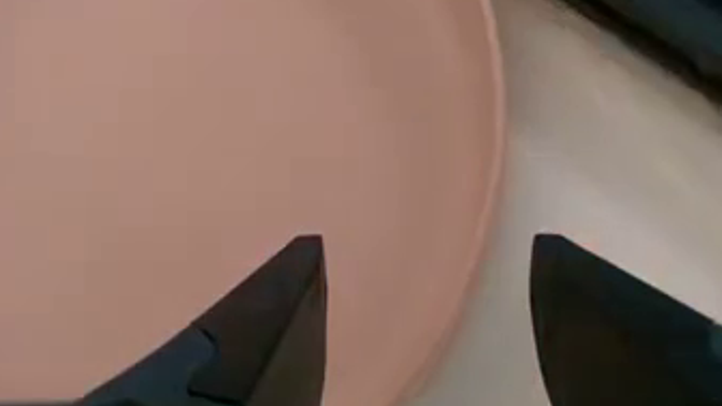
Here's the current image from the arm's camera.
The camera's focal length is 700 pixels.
Query: How far off is the spot at pixel (63, 134) from whoever took this picture?
[a] 0.375 m
[b] 0.173 m
[c] 0.813 m
[d] 1.766 m
Result: [b] 0.173 m
Query: What is the depth value of the spot at pixel (220, 314)?
[a] 0.036 m
[b] 0.078 m
[c] 0.053 m
Result: [b] 0.078 m
Query: Is the spot at pixel (65, 325) out past 0.08 m from the camera?
[a] No
[b] Yes
Result: [b] Yes
Query: Q: distance between the spot at pixel (65, 325) and the spot at pixel (574, 136)?
[a] 0.123 m
[b] 0.082 m
Result: [a] 0.123 m
Query: From the spot at pixel (405, 194), how far is the spot at pixel (557, 149)?
[a] 0.022 m
[b] 0.034 m
Result: [b] 0.034 m
Query: What's the range from the camera to the spot at pixel (557, 149)?
[a] 0.149 m
[b] 0.078 m
Result: [a] 0.149 m
Query: Straight-line distance, the spot at pixel (63, 134) to the spot at pixel (220, 314)?
[a] 0.115 m
[b] 0.059 m
[c] 0.030 m
[d] 0.016 m
Result: [a] 0.115 m
